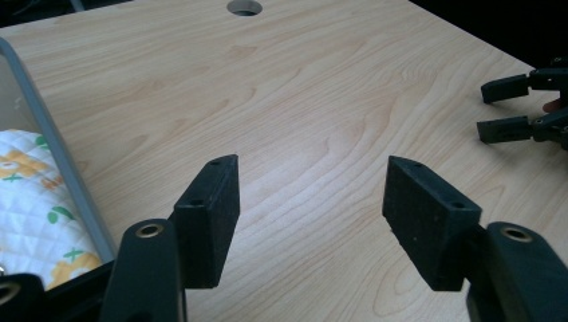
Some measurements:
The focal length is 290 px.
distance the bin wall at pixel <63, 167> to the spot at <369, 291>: 19 centimeters
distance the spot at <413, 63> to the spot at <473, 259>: 35 centimeters
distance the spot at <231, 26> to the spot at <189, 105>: 15 centimeters
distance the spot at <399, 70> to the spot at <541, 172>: 18 centimeters
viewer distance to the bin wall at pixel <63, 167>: 13 centimeters
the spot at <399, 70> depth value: 35 centimeters
